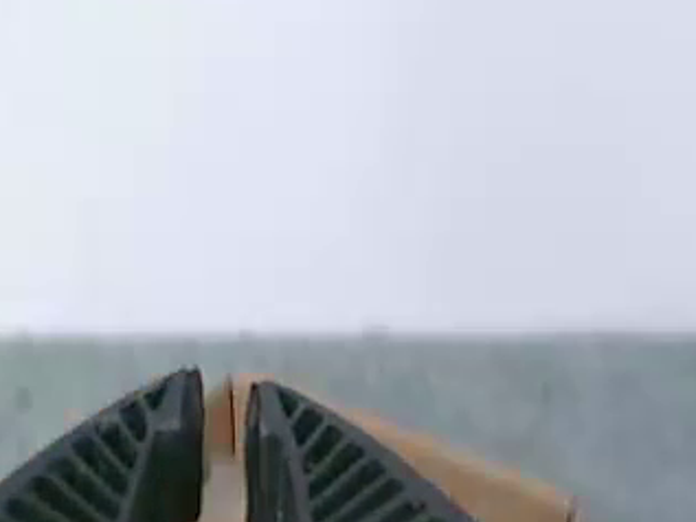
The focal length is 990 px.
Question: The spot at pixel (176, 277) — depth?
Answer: It's about 52.0 cm away.

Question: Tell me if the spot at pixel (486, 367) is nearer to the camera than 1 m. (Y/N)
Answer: Y

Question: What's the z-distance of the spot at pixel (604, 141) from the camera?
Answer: 48.2 cm, roughly.

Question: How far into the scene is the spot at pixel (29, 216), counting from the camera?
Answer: I'd estimate 50.3 cm.

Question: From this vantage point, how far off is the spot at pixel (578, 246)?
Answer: Roughly 51.2 cm.

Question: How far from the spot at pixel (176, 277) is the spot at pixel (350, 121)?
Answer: 12.8 cm or so.

